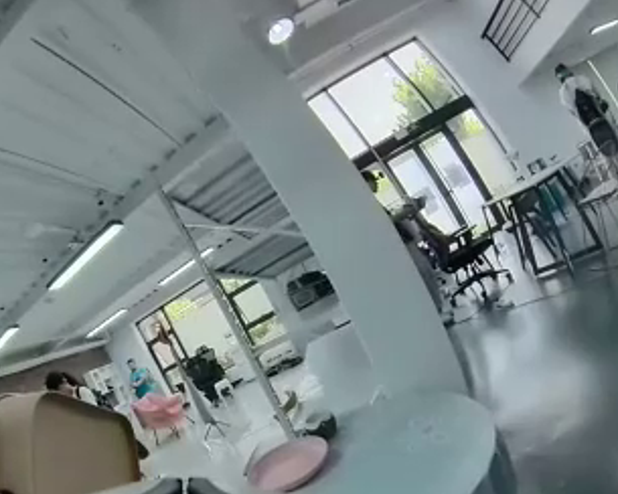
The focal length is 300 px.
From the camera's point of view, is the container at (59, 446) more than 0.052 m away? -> yes
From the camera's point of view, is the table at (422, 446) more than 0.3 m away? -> yes
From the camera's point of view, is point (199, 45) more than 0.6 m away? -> yes
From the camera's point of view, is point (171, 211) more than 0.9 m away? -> yes
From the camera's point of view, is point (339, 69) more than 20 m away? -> no
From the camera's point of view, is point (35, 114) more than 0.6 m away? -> yes
